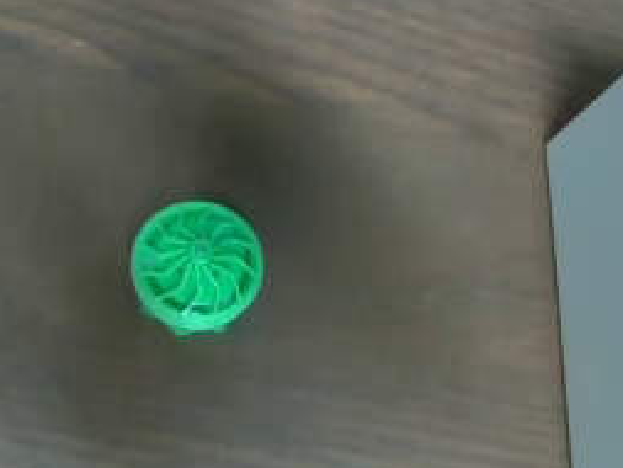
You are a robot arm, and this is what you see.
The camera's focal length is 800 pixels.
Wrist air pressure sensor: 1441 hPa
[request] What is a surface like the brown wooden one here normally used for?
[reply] A flat wooden surface like this is normally used for placing things on.
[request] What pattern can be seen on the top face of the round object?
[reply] It has thin, bent ridges that fan out from the center like a pinwheel.
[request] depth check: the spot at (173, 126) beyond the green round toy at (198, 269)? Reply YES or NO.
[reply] YES.
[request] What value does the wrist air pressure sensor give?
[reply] 1441 hPa
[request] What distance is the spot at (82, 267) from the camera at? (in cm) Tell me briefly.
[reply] Maybe 32.8 cm.
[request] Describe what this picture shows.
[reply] A round, bright green object sits on a brown wood-grain surface, with a plain grayish-blue area at the right edge.
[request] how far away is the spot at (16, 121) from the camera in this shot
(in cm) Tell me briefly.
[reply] 34.3 cm or so.
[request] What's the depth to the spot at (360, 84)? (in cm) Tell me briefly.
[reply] Roughly 38.7 cm.
